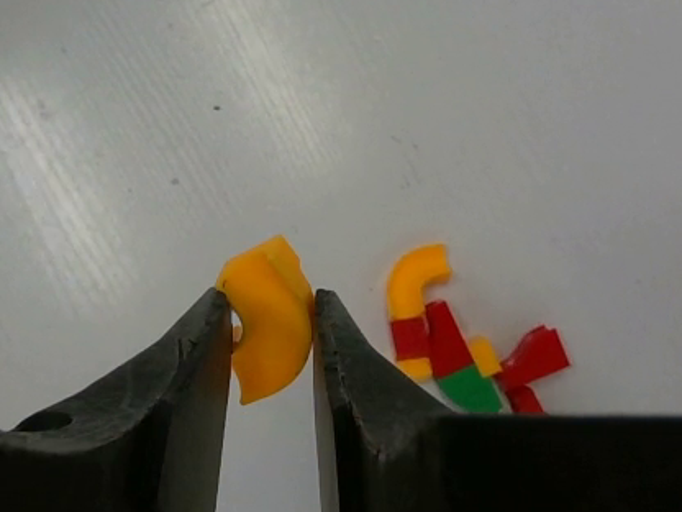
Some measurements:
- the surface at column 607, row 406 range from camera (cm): 32.0
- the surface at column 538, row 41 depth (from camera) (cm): 31.8
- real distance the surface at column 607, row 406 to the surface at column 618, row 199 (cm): 9.9
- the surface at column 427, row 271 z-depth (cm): 30.4
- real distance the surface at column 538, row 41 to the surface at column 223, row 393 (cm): 25.6
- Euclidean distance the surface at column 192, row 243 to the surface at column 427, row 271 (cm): 11.3
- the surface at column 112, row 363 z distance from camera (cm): 31.0
